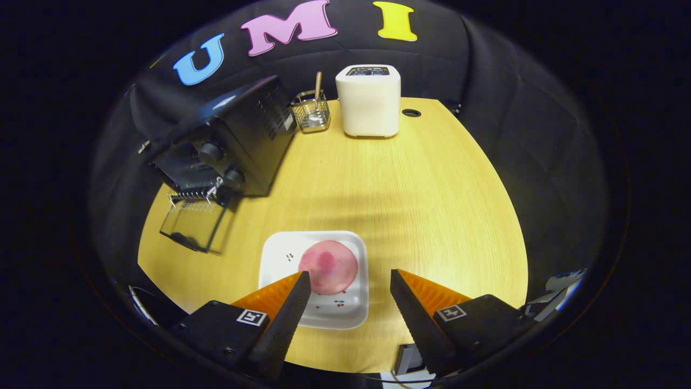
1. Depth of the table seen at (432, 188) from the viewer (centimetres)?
26.8 centimetres
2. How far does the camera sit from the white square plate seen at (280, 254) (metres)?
0.238 metres
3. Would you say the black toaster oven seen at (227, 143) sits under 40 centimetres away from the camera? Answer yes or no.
Yes
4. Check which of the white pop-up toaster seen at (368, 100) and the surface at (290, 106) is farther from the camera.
The surface at (290, 106)
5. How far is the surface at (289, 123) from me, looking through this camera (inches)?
14.3 inches
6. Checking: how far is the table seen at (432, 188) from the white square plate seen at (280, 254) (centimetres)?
26.4 centimetres
